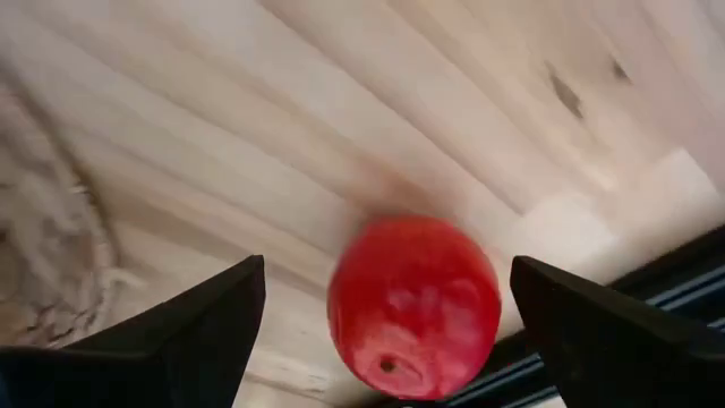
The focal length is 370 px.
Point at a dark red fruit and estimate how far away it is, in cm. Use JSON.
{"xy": [414, 298], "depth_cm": 14.2}
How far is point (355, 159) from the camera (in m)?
0.175
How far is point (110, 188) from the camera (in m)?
0.185
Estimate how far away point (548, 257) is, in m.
0.218
